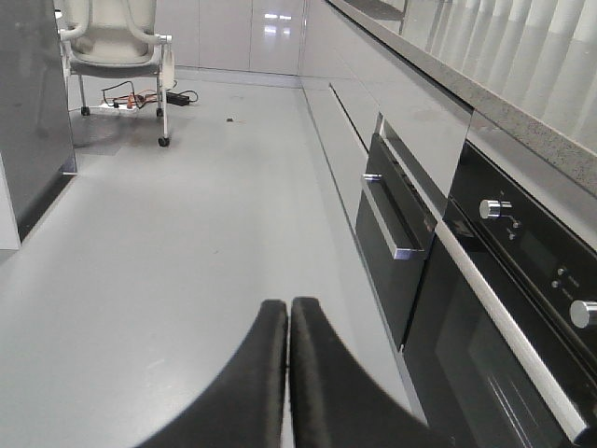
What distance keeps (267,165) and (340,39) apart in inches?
28.77

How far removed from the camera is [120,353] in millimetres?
1258

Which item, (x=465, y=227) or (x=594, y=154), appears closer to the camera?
(x=594, y=154)

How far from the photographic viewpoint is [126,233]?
1764mm

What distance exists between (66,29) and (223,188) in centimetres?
105.9

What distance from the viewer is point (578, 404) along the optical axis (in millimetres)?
530

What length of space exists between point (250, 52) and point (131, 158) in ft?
6.025

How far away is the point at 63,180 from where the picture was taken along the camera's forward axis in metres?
2.061

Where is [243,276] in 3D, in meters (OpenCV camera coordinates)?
(-0.150, 0.248, 1.595)

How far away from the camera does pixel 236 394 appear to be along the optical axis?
0.244 ft

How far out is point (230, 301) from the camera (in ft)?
4.841

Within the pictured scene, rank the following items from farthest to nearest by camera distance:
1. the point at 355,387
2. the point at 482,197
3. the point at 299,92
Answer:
1. the point at 299,92
2. the point at 482,197
3. the point at 355,387

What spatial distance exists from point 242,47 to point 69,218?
8.003 feet

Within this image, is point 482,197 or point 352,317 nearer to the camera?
point 482,197

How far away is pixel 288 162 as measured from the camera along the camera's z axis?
250.3 cm

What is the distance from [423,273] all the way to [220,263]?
812 mm

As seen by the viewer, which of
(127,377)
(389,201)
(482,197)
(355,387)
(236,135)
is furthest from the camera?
(236,135)

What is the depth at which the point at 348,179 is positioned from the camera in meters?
1.940

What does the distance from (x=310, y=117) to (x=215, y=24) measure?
1208 mm

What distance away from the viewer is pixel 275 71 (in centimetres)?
390.5

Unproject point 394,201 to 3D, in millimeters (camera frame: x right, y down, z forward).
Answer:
(308, -11, 1324)

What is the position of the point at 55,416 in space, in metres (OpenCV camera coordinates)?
(-0.539, 0.493, 1.080)
